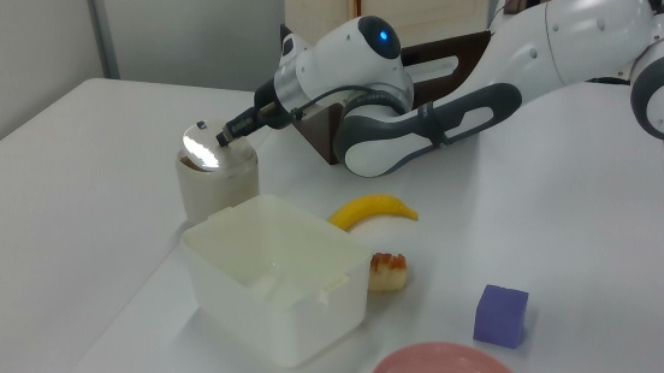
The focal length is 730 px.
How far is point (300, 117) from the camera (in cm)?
109.4
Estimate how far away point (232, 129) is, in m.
1.15
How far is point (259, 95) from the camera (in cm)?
113.2
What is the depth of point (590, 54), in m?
0.89
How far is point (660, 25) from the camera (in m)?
0.89
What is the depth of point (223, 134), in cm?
122.5
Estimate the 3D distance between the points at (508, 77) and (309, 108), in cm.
29.3
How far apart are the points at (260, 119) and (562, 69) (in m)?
0.45
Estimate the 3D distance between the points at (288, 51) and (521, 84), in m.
0.36
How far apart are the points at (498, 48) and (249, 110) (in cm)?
40.2
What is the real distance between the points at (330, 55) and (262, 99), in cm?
15.0
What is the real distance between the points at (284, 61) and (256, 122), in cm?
10.2
